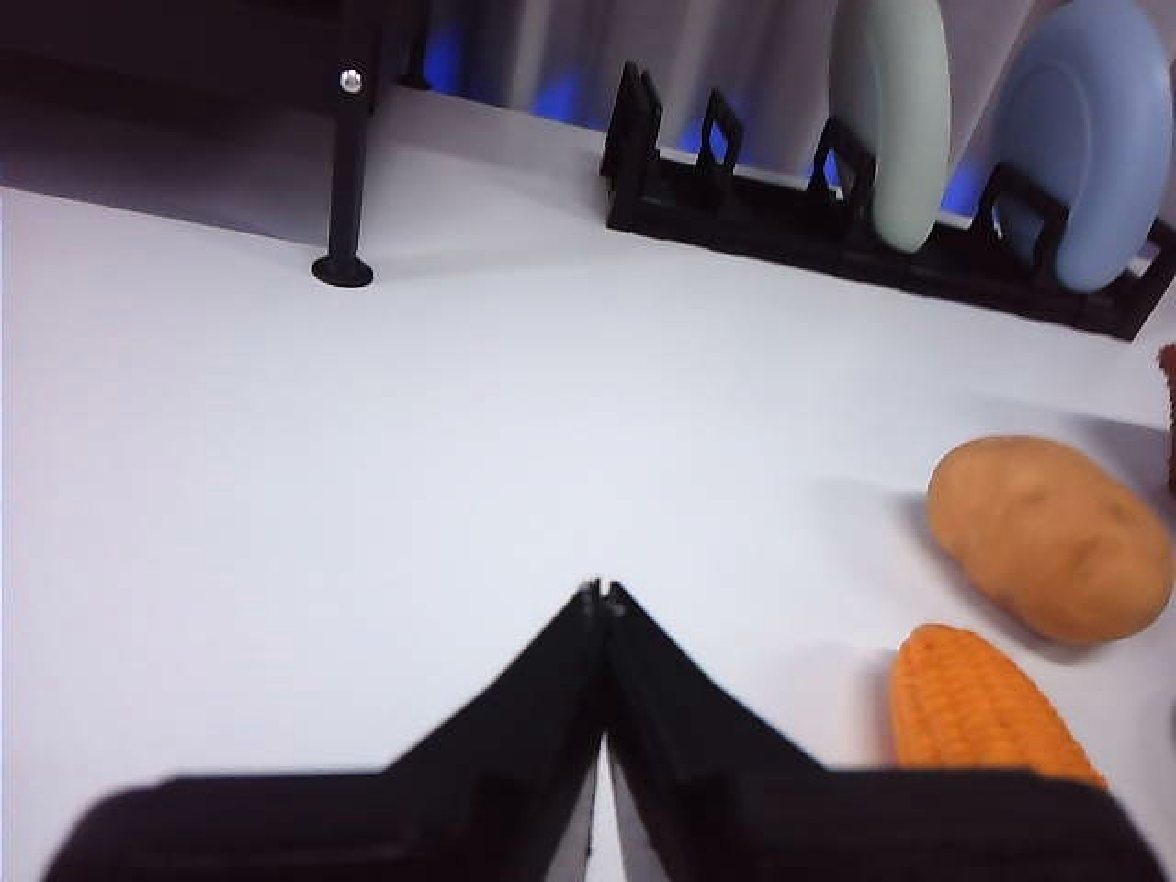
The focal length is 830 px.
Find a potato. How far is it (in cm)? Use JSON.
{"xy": [1051, 537], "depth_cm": 28.6}
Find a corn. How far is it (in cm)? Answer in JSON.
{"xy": [965, 708], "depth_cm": 22.6}
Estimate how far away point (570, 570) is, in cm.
29.0
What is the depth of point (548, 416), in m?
0.362
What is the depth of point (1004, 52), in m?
0.732
